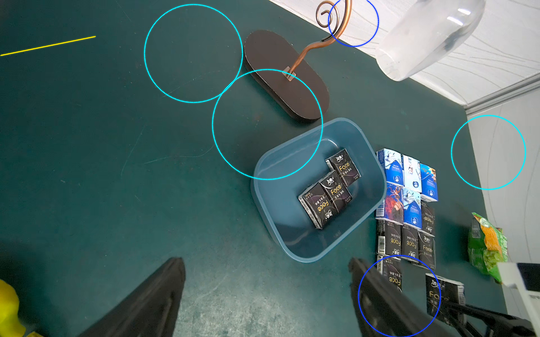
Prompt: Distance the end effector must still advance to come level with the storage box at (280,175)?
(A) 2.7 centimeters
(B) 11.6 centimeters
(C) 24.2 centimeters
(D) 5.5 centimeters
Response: (C) 24.2 centimeters

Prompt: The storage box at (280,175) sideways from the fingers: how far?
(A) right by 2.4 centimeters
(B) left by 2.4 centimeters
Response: (A) right by 2.4 centimeters

